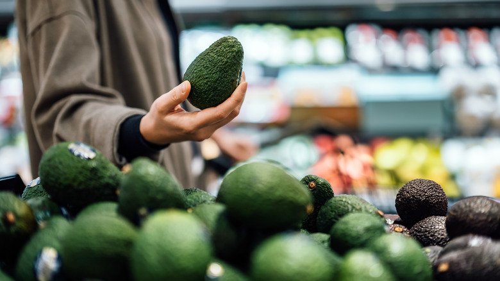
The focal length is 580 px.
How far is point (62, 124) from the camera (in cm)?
94.1
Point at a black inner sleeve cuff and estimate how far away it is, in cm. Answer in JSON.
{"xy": [134, 140], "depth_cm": 86.4}
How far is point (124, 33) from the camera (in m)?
1.082
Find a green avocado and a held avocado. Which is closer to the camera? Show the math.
Green avocado: pixel (265, 197), depth ≈ 57.6 cm
Held avocado: pixel (215, 73), depth ≈ 76.1 cm
Comparison: 57.6 < 76.1
Answer: green avocado
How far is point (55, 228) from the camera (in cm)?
58.0
